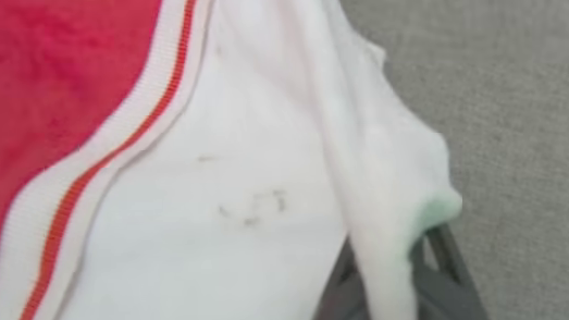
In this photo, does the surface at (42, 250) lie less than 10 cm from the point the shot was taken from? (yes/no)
No.

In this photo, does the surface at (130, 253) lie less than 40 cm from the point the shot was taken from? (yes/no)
Yes.

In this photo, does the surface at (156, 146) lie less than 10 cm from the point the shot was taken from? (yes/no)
No.

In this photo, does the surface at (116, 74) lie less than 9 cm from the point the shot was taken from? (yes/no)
No.

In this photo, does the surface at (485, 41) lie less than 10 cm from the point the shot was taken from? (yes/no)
No.

